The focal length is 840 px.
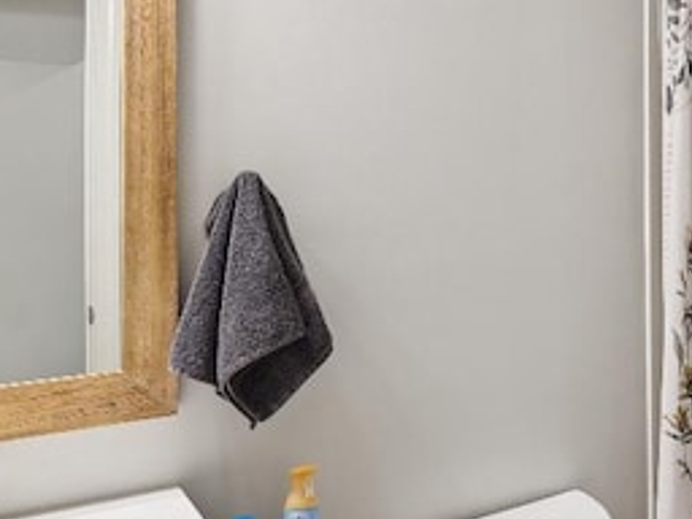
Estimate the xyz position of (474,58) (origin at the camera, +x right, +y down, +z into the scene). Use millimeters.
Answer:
(258, -397, 1631)

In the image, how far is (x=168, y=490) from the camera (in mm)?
1413

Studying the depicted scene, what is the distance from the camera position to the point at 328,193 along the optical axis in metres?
1.52

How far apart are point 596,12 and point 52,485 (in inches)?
54.1

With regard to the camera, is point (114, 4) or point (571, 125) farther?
point (571, 125)

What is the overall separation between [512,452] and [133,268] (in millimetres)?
842

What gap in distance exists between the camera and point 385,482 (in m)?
1.59

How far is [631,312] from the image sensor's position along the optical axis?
6.01 ft

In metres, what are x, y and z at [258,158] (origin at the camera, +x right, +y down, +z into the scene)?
(-0.14, -0.17, 1.46)

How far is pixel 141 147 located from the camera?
1367 mm

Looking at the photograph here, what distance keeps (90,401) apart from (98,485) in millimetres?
137

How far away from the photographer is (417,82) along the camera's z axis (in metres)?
1.58

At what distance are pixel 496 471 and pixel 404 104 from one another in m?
0.76

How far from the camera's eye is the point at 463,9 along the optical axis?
162cm

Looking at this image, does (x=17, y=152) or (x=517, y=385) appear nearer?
(x=17, y=152)

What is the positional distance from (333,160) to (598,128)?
633 mm

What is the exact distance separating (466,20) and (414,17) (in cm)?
12

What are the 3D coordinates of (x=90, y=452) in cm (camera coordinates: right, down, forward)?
(-39, 30, 138)

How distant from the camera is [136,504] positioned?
1368 mm

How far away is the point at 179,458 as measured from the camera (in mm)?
1432
